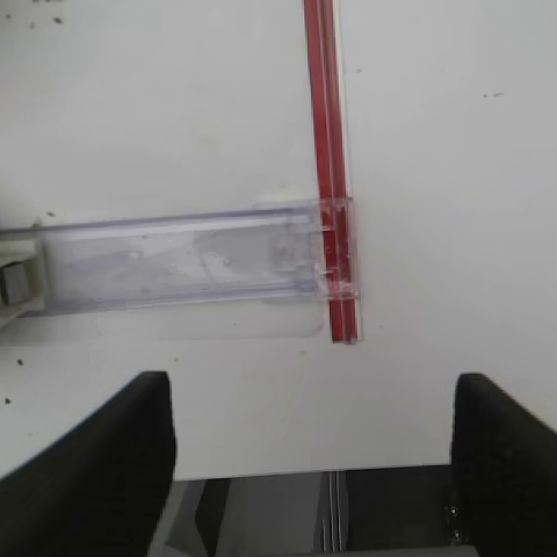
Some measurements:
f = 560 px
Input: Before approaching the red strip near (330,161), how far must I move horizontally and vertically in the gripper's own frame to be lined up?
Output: 0.7 cm to the right, 3.2 cm up
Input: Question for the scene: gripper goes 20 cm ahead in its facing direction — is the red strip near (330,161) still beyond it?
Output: no
